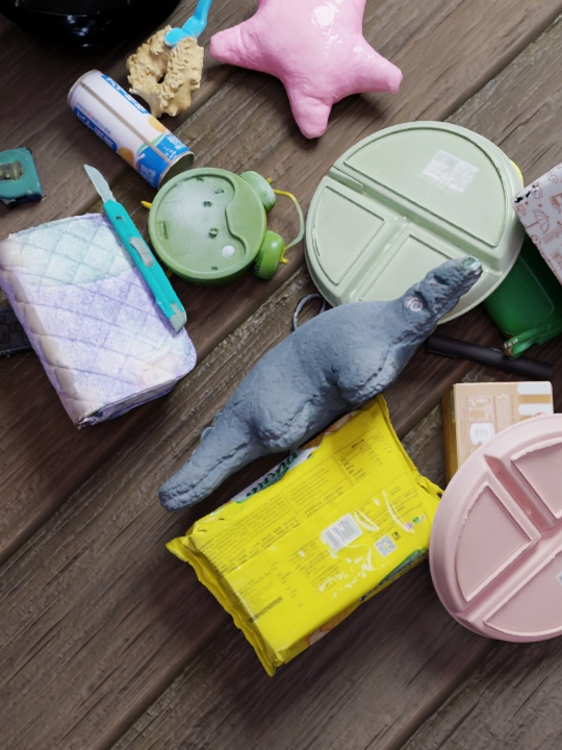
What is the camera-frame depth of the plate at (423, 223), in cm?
94.9
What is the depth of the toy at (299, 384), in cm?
88.7
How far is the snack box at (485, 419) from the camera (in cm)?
93.1
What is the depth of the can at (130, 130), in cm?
98.1
